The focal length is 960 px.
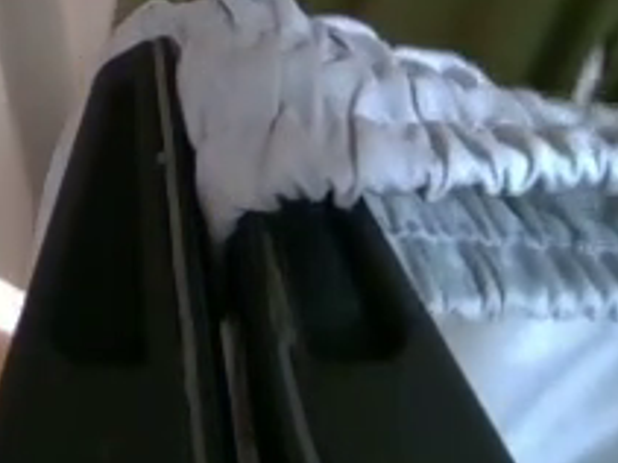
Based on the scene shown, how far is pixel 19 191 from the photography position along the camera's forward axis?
0.944 meters

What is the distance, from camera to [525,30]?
1.779ft

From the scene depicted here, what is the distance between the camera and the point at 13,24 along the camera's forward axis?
77.9 centimetres

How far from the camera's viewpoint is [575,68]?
1.779 ft

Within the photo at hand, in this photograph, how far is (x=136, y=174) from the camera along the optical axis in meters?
0.103

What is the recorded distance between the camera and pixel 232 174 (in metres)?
0.103

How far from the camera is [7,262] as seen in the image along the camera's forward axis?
3.488 ft
